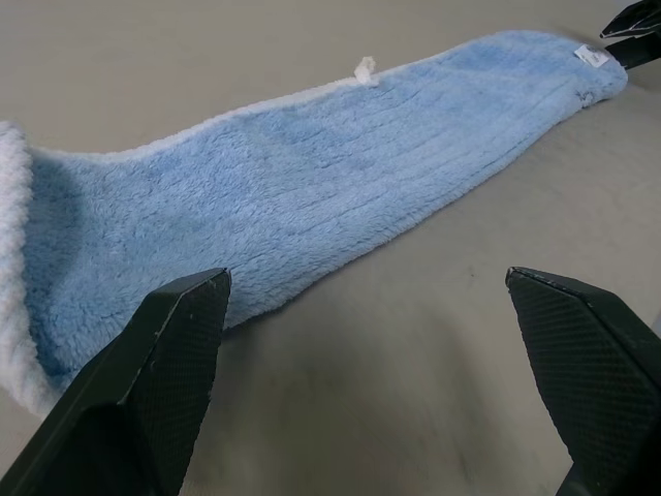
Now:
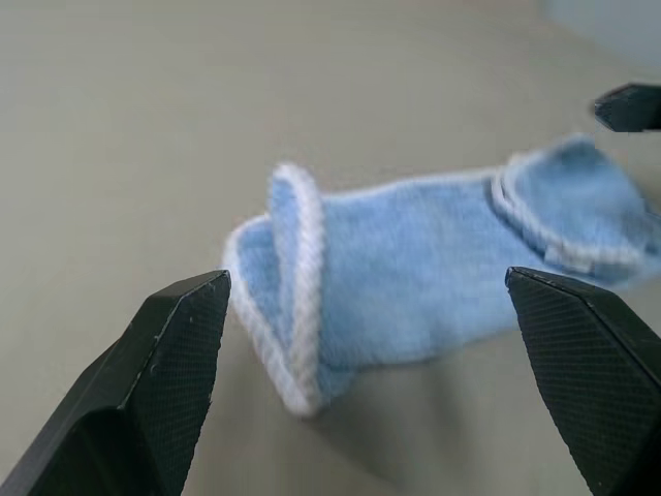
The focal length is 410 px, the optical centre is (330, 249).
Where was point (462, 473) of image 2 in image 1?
[338, 431]
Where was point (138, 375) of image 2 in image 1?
on the gripper
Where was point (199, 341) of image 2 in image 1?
on the gripper
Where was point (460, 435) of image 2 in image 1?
[332, 388]
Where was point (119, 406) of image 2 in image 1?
on the gripper
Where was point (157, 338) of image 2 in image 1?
on the gripper
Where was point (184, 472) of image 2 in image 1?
on the gripper
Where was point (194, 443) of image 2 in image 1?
on the gripper
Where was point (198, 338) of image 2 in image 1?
on the gripper
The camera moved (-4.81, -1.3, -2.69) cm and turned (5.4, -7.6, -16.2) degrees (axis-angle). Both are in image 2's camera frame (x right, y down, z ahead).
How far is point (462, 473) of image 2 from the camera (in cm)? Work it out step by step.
In image 1: (338, 431)
Lens distortion: small
Corrected for the turn = (338, 431) rotated by (-5.4, 7.6, 16.2) degrees = (334, 482)
Disparity in x = 334 − 462 = -128 px
Pixels from centre = 334 − 330 = 4 px
Depth = (focal length × move right − pixels from centre × move ahead) ÷ disparity = (410 × (-4.81) − 4 × (-2.69)) ÷ (-128) = (-1972.1 − (-10.76)) ÷ (-128) = -1961.34 ÷ (-128) = 15.3 cm
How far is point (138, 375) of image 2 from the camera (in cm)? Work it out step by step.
In image 1: it moves with the camera, so can't triangulate
Depth by eye ≈ 6.0 cm
